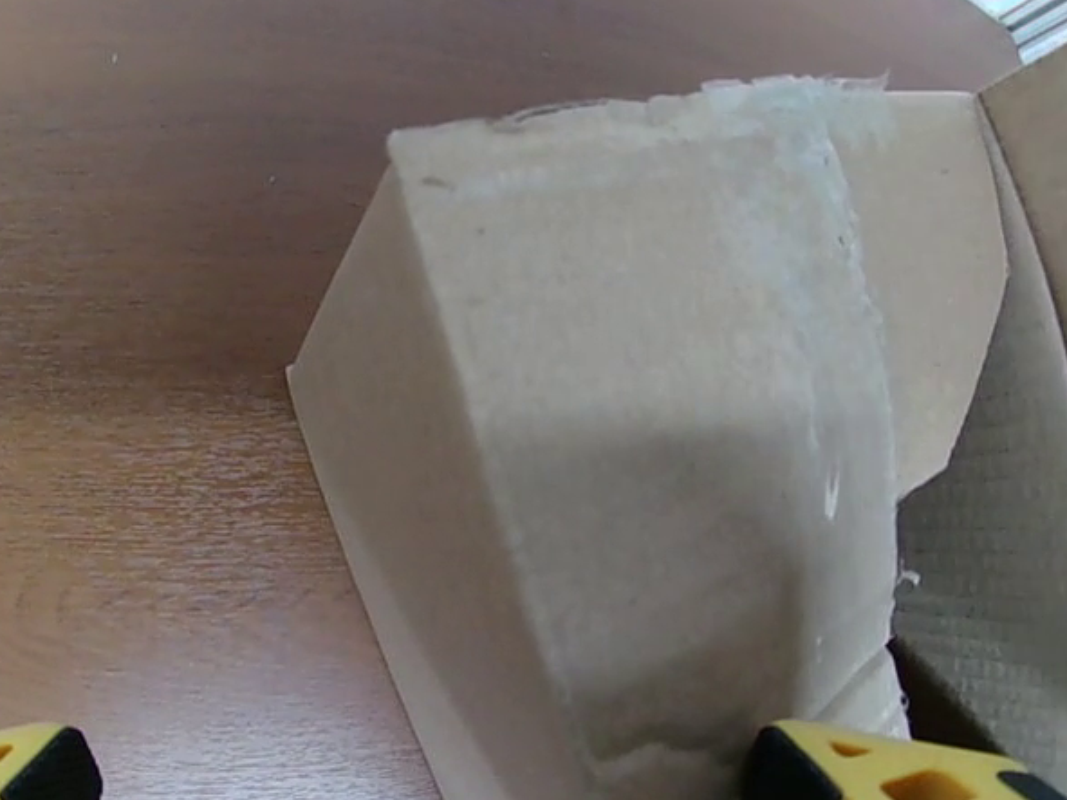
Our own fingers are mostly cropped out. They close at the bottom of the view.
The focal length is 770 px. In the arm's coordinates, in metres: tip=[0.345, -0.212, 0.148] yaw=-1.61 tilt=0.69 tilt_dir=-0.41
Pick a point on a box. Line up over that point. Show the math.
Box: pixel (632, 371)
Spot straight below the gripper: (296, 619)
Gap right in the picture ≈ 0.016 m
Gap up in the picture ≈ 0.050 m
Picture right, in the arm's axes = (cos(yaw), sin(yaw)) = (cos(-1.61), sin(-1.61)) = (-0.039, -0.999)
Picture up, in the arm's axes = (-sin(yaw), cos(yaw)) = (0.999, -0.039)
Move = gap right × picture right + gap up × picture up = 0.016 × (-0.039, -0.999) + 0.050 × (0.999, -0.039) = (0.049, -0.018) m
New position = tip + move = (0.345, -0.212) + (0.049, -0.018) = (0.394, -0.230) m
Length of the move = √(0.049² + (-0.018)²) = 0.052 m
Lined up before the move (within 0.02 m)? 0.052 ≥ 0.02, so no
